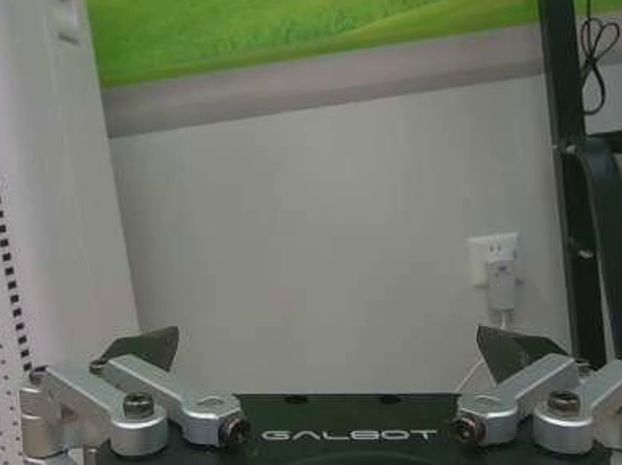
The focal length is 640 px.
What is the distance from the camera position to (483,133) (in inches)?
40.96

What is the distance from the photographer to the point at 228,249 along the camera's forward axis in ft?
3.56

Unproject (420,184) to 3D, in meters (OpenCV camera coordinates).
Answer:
(0.182, -0.079, 1.057)

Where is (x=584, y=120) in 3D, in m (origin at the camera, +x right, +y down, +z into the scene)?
(0.391, -0.161, 0.910)

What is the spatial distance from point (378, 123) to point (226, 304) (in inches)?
15.77

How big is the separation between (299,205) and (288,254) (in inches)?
3.35

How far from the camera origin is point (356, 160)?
3.453 feet

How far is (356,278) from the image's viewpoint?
1088mm

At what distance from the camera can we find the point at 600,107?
1008 millimetres

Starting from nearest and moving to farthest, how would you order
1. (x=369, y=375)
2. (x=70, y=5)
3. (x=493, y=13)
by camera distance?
(x=70, y=5) < (x=493, y=13) < (x=369, y=375)

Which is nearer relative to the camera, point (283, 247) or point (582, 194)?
point (582, 194)

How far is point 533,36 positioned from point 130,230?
73.9 cm

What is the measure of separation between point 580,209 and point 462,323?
287 mm

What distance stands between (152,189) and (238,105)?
0.20 meters

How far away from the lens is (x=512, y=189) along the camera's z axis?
105.5 cm

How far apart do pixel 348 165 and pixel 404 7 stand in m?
0.27

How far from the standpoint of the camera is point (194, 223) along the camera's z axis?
1.08 meters

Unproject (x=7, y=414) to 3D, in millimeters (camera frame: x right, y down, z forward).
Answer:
(-292, 175, 614)

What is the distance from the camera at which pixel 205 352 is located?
111.8cm

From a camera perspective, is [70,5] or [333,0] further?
[333,0]

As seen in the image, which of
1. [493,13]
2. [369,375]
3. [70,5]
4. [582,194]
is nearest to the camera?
[70,5]

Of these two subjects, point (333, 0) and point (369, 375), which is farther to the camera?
point (369, 375)

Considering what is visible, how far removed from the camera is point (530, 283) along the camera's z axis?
1081 mm
